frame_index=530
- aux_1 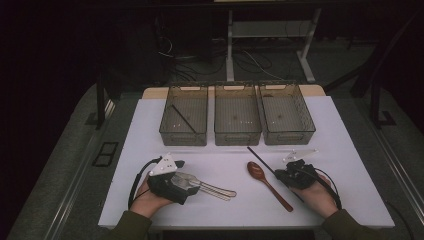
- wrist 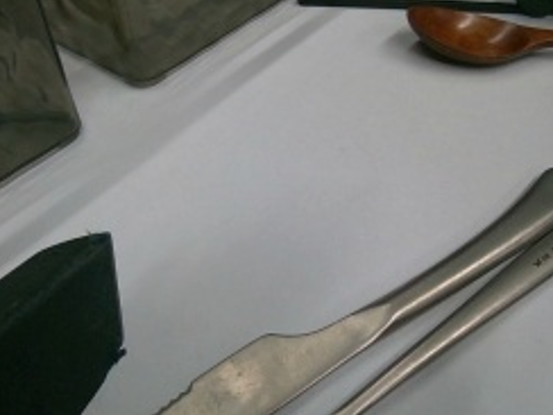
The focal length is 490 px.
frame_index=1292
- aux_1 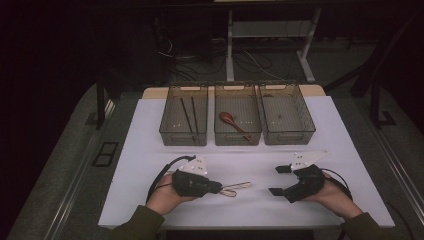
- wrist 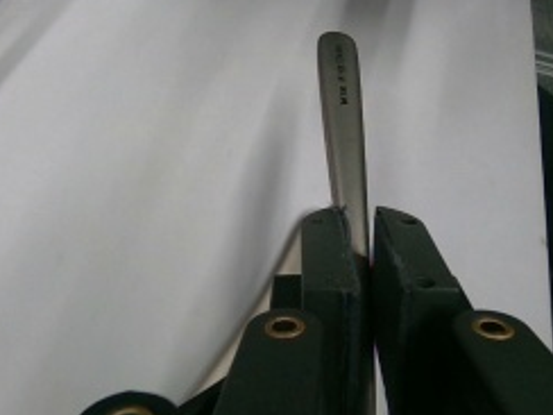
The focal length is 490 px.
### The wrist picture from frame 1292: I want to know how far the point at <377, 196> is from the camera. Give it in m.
0.19

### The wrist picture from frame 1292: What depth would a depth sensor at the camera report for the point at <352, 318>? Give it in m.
0.08

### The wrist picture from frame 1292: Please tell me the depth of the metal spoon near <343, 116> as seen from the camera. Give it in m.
0.14

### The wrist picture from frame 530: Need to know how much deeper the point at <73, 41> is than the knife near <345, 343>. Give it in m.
0.09

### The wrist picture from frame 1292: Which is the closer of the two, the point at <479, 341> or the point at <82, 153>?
point at <479, 341>

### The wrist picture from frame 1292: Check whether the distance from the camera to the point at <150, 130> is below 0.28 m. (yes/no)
Yes.

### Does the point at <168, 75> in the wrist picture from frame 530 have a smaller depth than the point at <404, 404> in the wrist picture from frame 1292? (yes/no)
No.

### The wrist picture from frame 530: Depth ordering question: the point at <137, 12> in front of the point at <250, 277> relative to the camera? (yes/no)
No.

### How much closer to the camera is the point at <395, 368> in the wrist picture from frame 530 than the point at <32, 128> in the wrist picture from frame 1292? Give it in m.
0.06

